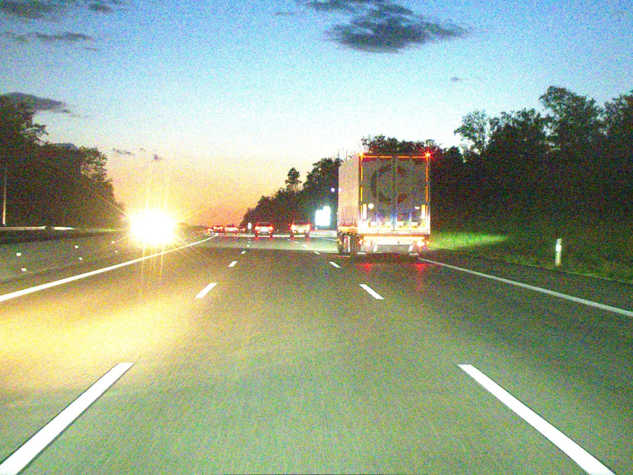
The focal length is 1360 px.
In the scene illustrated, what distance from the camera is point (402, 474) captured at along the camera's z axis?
323 inches

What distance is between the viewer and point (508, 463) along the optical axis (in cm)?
867

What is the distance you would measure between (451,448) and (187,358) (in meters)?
6.32

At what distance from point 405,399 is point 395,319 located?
359 inches

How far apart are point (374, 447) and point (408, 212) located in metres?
39.0

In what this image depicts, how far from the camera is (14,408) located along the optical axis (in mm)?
10890

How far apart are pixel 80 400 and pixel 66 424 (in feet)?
4.62

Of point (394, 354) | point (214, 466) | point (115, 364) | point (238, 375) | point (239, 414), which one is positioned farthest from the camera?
point (394, 354)

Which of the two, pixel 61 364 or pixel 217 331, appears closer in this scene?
pixel 61 364

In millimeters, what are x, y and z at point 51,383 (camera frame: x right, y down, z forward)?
(-2461, 1343, 12581)

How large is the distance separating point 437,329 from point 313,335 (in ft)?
7.34

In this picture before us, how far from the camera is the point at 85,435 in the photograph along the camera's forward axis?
31.4 ft

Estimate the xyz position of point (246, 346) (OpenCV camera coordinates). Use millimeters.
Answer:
(-849, 1314, 16404)

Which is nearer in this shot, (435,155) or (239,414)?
(239,414)

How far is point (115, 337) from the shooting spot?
56.9 feet

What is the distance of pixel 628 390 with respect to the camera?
41.3 feet

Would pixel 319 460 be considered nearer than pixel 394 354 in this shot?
Yes

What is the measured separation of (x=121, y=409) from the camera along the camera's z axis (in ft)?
35.8

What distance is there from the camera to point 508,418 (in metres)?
10.6

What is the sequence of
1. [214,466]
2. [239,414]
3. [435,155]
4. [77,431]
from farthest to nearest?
[435,155] > [239,414] > [77,431] > [214,466]

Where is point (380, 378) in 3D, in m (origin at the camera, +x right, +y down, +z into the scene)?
(0.63, 1.36, 13.25)

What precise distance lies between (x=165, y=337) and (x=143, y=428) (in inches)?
298

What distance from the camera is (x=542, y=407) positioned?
11.2m
